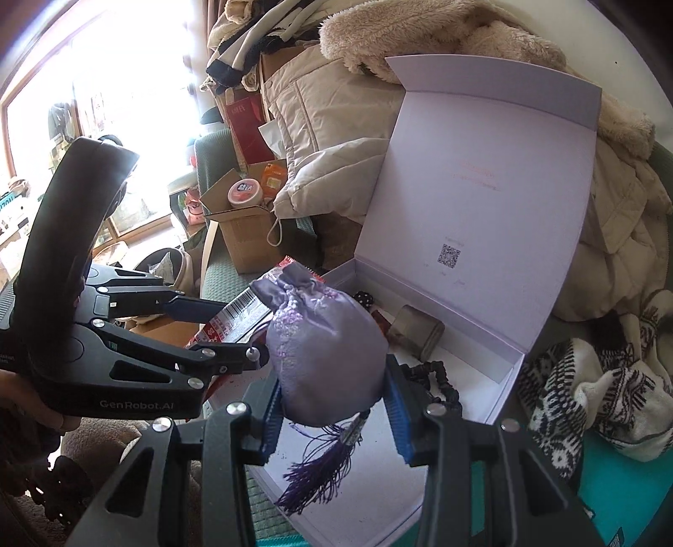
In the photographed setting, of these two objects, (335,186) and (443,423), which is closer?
(443,423)

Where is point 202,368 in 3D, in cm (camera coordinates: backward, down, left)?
(-11.3, 3.9, 6.6)

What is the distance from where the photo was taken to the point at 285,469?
0.182 meters

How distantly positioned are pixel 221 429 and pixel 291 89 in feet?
1.550

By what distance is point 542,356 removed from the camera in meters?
0.206

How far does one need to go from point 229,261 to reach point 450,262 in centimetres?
36.7

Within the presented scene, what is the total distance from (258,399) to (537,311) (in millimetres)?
223

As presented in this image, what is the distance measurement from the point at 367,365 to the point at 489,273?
173 millimetres

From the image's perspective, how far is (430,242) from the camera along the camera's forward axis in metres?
0.245

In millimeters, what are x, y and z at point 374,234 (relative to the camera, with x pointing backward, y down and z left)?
(-293, -65, -47)

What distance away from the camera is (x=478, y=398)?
0.695ft

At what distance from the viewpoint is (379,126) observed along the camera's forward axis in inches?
11.39

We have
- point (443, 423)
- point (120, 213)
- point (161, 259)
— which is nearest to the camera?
point (443, 423)

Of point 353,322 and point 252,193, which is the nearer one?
point 353,322

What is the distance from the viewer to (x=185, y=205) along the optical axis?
1.094 m

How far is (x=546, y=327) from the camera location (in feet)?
0.857

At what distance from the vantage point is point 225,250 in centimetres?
47.2
